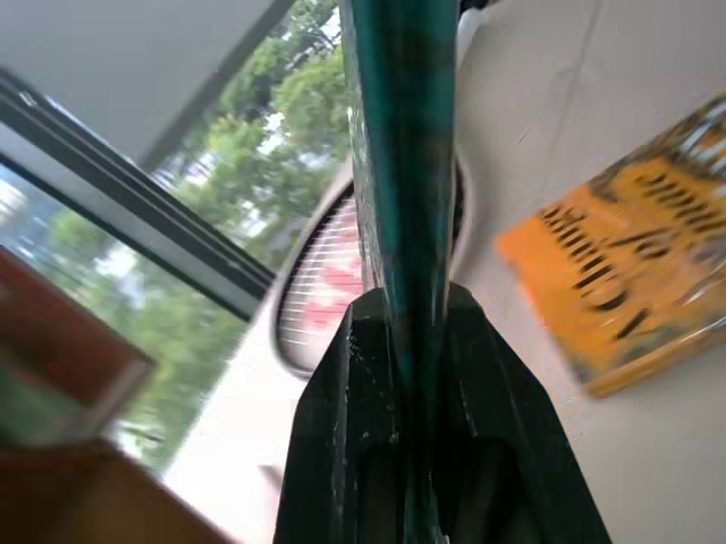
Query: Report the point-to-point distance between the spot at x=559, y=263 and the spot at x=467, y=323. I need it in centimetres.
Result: 27.8cm.
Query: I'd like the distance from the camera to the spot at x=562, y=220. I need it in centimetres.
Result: 34.1cm.
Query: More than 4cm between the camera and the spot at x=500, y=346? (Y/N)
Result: Y.
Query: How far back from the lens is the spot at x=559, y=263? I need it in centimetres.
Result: 31.9cm.
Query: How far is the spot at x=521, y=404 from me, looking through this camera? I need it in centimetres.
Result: 6.1cm.
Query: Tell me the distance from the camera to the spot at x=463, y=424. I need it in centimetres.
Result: 5.9cm.
